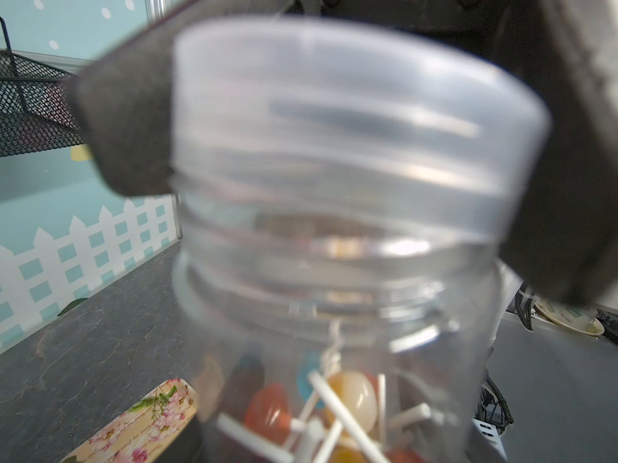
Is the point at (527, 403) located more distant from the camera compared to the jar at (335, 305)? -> yes
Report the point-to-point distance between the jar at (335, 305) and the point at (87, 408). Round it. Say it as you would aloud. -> fifty-four centimetres
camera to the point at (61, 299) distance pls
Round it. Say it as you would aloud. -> sixty centimetres
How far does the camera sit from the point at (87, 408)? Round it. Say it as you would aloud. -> forty-two centimetres
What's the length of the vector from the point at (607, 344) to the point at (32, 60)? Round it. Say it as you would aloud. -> one hundred twenty-seven centimetres
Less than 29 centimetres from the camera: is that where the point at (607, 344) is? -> no
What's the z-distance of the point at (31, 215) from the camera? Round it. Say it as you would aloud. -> fifty-two centimetres
